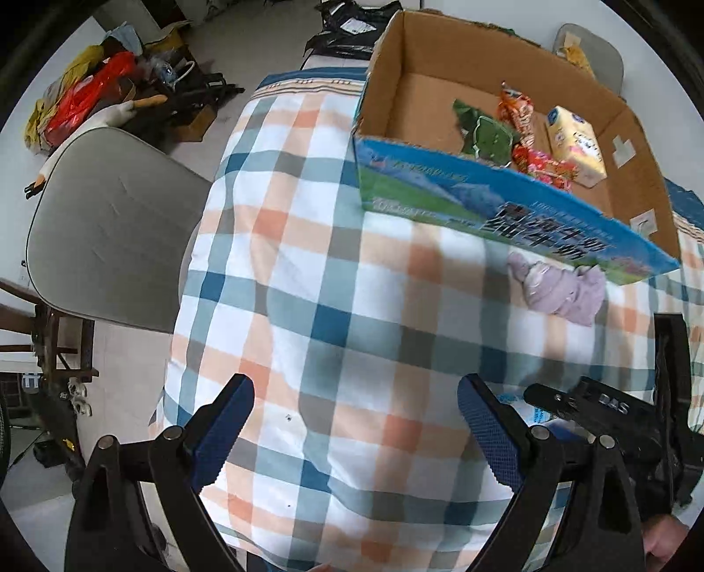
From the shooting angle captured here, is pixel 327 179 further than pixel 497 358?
Yes

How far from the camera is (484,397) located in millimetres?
85

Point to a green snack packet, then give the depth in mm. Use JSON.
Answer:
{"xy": [486, 134], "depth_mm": 186}

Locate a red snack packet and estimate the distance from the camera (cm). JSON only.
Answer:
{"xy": [539, 165], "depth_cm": 20.7}

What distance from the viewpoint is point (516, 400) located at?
19.1 centimetres

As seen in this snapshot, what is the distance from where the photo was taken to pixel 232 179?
0.25m

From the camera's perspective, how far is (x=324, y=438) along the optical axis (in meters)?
0.20

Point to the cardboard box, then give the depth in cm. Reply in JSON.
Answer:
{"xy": [497, 211], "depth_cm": 16.9}

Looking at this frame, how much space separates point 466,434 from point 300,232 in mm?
229

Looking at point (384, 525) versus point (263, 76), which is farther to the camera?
point (263, 76)

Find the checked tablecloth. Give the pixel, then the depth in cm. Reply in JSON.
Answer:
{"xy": [308, 273], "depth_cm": 22.7}

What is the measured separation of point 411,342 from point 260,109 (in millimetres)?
336

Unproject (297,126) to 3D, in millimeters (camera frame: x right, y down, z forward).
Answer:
(-65, -196, 258)

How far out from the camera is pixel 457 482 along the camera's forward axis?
0.18m

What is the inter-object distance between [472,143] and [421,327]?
0.17 metres

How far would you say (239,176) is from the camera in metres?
0.25

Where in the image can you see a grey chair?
(106, 229)

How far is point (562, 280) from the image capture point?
185mm

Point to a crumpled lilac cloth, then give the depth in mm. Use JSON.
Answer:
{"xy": [559, 288], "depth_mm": 184}

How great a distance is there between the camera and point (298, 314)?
220mm

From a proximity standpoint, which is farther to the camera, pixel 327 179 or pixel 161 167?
pixel 161 167

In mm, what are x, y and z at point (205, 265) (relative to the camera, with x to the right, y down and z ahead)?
(-157, -34, 253)
